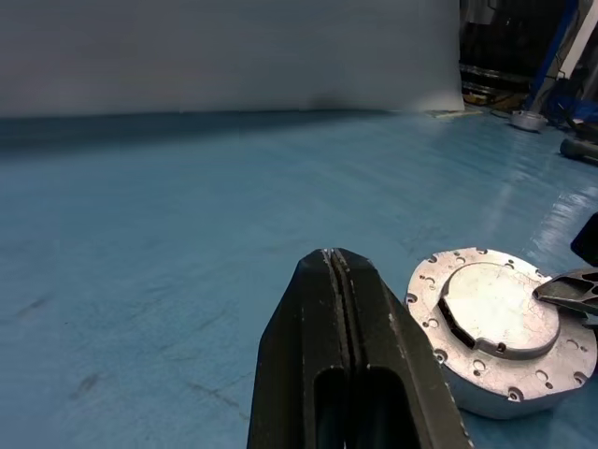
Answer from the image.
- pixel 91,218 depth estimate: 28.1 cm.
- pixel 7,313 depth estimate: 19.2 cm.
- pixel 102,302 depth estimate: 20.9 cm.
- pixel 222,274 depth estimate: 24.9 cm.
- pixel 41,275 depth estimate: 22.0 cm.
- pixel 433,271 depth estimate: 23.1 cm.
